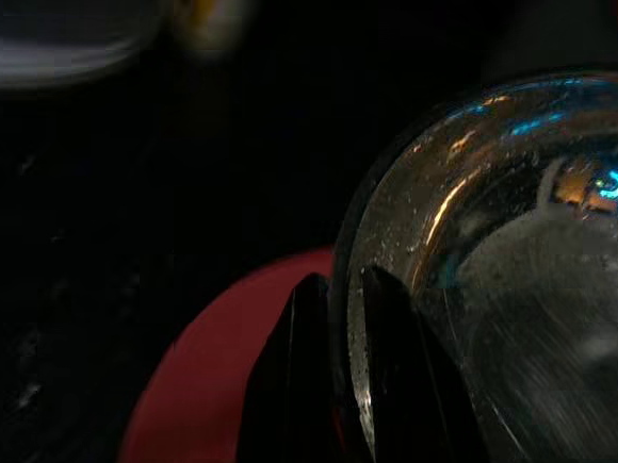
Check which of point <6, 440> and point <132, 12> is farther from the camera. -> I'd go with point <132, 12>.
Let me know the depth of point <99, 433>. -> About 0.164 meters.
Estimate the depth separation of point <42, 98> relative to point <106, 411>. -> My estimate is 0.105 meters.
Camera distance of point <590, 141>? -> I'd say 0.142 meters.
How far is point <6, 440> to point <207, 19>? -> Around 0.303 meters, point to point.
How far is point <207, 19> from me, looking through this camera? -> About 0.338 meters.
